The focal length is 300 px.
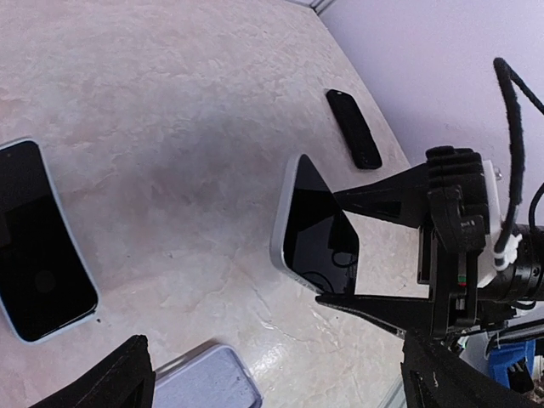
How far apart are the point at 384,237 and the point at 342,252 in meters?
0.260

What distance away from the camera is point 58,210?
0.607 ft

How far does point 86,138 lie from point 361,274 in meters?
0.357

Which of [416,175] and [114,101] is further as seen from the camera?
[114,101]

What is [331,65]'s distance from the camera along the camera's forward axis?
557mm

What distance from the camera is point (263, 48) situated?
434 mm

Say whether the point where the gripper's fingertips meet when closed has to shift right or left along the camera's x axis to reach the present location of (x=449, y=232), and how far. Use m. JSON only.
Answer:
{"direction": "right", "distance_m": 0.074}

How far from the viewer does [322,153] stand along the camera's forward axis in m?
0.422

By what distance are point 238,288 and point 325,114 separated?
32.1 centimetres

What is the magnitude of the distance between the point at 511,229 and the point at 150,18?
0.423 meters

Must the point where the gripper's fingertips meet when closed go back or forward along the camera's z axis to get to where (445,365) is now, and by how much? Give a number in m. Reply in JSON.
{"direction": "back", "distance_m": 0.029}

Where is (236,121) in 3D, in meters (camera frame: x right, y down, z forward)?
(-0.043, -0.097, 0.343)

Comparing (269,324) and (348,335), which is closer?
(269,324)

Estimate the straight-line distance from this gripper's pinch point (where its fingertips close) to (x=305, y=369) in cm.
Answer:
22.3

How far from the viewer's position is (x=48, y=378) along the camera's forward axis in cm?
14.7

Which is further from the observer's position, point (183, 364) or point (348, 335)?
point (348, 335)

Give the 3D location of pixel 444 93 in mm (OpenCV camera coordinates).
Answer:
(384, -250, 568)

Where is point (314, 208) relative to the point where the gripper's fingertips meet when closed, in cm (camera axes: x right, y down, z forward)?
(2.4, -4.8, 8.5)

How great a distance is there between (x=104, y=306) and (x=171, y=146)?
16.1 cm

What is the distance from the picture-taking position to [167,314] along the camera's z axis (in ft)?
0.730

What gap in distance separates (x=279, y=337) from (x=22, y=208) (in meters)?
0.254

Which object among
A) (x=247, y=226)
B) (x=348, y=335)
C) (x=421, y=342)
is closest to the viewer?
(x=421, y=342)

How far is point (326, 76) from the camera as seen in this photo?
1.715 feet

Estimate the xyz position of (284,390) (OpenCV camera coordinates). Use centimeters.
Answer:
(1.1, 18.3, 25.6)

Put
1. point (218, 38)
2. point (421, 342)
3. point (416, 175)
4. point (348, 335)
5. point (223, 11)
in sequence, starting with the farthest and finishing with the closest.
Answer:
point (223, 11) > point (218, 38) > point (348, 335) > point (416, 175) > point (421, 342)

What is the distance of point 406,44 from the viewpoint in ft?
1.920

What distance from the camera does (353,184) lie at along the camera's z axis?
0.442 m
